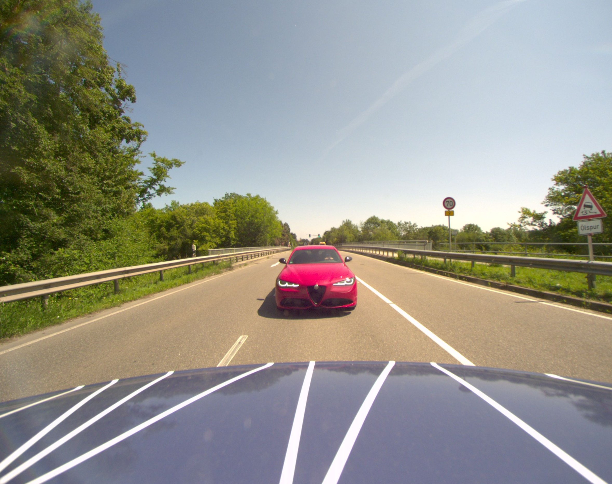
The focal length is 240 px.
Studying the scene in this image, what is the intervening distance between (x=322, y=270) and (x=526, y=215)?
89.0 feet

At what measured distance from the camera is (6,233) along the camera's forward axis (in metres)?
7.08

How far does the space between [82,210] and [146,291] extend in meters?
3.82

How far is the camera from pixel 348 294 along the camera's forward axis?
500cm

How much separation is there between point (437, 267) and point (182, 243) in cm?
4804

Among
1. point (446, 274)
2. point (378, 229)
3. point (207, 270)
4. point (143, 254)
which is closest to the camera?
point (446, 274)

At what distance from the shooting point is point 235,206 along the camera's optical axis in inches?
2212

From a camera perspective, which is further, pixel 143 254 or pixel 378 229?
pixel 378 229

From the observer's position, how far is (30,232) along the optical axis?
718 centimetres

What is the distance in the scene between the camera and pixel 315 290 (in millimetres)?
4879

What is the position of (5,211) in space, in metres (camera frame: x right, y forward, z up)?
(-8.58, 7.03, 0.87)

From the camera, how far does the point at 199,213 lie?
52.8 meters

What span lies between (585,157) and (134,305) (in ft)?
117

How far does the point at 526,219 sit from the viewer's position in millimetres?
21926

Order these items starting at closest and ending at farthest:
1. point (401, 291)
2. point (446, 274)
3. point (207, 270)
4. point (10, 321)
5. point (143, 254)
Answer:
point (10, 321) < point (401, 291) < point (446, 274) < point (143, 254) < point (207, 270)

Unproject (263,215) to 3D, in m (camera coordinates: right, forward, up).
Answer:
(-9.73, 55.57, 6.15)

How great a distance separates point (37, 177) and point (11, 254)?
2.66 meters

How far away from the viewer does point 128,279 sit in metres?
7.13

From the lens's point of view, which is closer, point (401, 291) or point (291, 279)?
point (291, 279)

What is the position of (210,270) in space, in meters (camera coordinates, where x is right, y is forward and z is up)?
(-5.03, 12.61, -1.50)

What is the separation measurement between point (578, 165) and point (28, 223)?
125 feet

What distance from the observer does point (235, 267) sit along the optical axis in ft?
48.6

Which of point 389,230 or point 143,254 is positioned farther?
point 389,230
